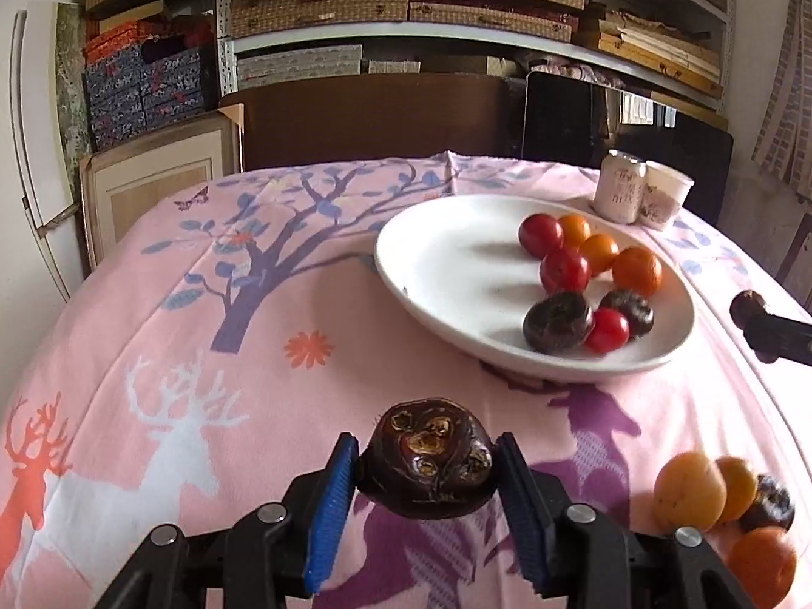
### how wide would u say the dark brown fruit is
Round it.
4 cm.

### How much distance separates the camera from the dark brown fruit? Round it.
11 cm.

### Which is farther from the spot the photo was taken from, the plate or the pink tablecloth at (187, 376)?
The plate.

